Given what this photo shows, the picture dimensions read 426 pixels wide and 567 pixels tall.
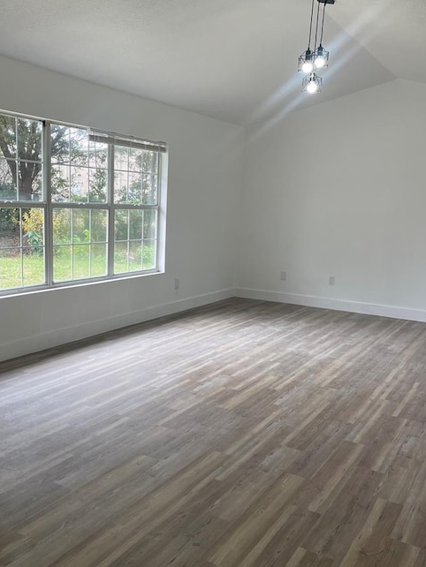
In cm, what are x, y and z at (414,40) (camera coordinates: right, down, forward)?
(166, -201, 483)

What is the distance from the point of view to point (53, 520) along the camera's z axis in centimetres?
236

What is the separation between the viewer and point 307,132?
24.3 ft

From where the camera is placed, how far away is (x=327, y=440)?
335cm

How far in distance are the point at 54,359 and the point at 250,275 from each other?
13.0 feet

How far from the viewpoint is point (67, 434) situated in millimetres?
3217

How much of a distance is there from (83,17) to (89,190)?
5.74 feet

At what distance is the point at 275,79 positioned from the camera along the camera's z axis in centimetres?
612

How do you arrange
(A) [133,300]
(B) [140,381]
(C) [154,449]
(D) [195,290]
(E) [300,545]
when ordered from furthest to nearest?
(D) [195,290] > (A) [133,300] > (B) [140,381] > (C) [154,449] > (E) [300,545]

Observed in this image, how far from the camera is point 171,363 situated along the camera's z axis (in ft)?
15.4

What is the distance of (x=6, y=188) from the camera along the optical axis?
4.50m

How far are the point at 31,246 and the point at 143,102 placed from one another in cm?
205

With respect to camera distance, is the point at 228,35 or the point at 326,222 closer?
the point at 228,35

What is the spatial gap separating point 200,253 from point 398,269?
245 cm

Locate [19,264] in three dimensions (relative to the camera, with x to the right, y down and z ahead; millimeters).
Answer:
(-1650, -162, 4711)

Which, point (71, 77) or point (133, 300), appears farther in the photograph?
point (133, 300)

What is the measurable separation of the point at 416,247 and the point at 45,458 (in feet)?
17.5

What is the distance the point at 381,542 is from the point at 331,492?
42 cm

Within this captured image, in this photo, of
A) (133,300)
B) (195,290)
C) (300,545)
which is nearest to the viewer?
(300,545)

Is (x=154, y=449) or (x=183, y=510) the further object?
(x=154, y=449)

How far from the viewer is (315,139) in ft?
24.1

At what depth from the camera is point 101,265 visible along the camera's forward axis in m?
5.63

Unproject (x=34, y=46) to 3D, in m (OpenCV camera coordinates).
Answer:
(-1.32, -1.76, 4.19)
